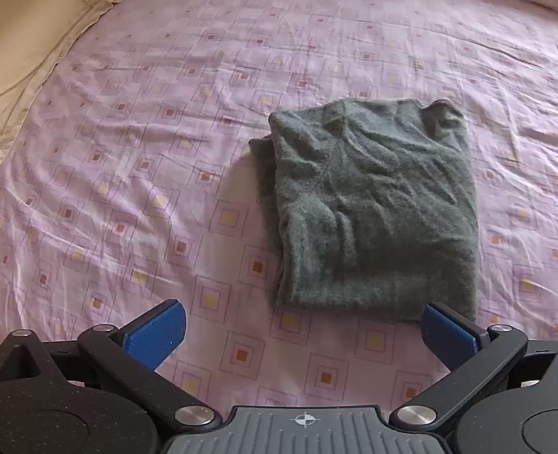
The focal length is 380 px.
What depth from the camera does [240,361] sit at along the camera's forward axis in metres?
0.325

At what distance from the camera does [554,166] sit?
1.291 feet

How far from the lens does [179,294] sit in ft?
1.163

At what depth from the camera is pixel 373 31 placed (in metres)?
0.528

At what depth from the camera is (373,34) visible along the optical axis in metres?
0.523

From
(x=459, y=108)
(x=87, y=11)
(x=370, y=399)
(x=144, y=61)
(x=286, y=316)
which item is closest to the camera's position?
(x=370, y=399)

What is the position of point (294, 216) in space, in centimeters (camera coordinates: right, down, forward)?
(1.3, -0.9, 32.0)

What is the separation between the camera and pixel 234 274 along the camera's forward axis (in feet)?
1.176

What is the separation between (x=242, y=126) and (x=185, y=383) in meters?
0.297

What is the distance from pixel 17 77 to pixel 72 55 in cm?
11.3

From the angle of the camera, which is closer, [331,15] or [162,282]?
[162,282]

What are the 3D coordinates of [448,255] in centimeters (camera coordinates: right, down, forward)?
(14.9, 2.6, 30.7)

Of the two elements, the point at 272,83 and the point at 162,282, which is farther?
the point at 272,83

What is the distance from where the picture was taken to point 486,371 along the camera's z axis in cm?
7.1

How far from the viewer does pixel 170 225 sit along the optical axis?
0.384 m

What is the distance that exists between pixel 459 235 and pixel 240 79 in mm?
348

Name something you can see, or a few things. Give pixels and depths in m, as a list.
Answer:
- pink patterned bedsheet [157,123]: 0.455 m
- grey knit garment [374,209]: 0.334 m

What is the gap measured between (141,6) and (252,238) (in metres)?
0.573
